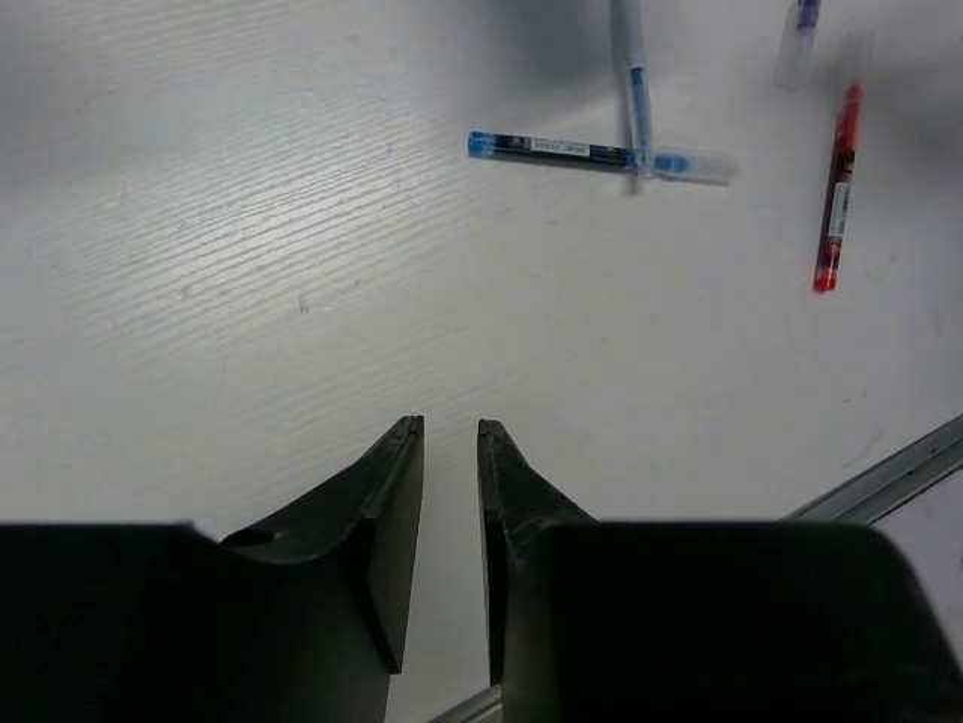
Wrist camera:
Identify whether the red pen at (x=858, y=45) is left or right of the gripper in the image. Right, as far as I can tell.
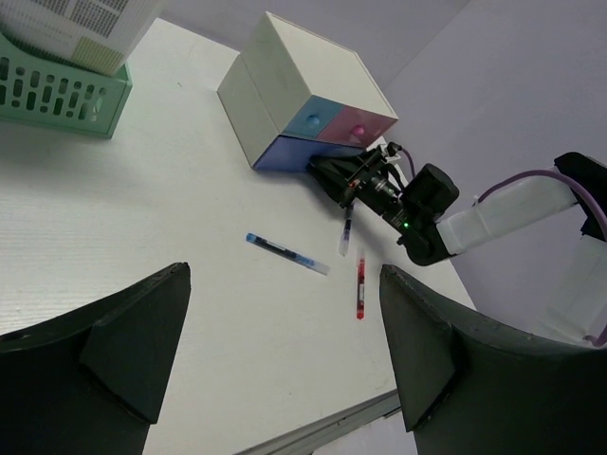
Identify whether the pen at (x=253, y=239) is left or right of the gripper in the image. Left, as far as I can tell.
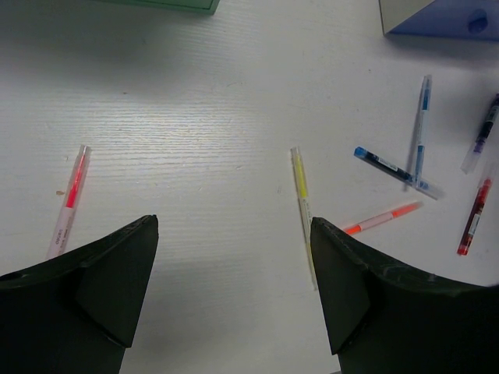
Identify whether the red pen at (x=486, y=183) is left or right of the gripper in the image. Right, as far as I can tell.
